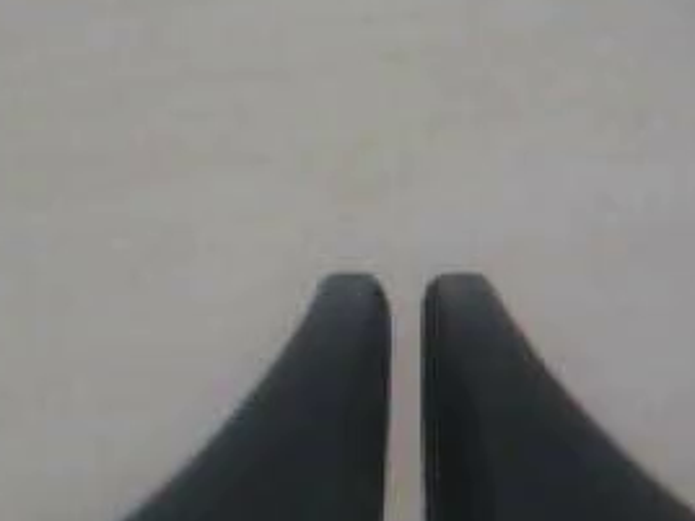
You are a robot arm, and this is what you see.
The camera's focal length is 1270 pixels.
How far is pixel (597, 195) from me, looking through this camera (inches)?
14.5in.
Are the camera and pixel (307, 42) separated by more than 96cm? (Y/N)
N.
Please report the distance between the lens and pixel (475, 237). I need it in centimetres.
36.4cm.
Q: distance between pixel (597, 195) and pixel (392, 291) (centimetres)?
26.7cm.
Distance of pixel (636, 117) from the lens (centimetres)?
39.0cm.
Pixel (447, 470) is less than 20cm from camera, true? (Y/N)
Y.
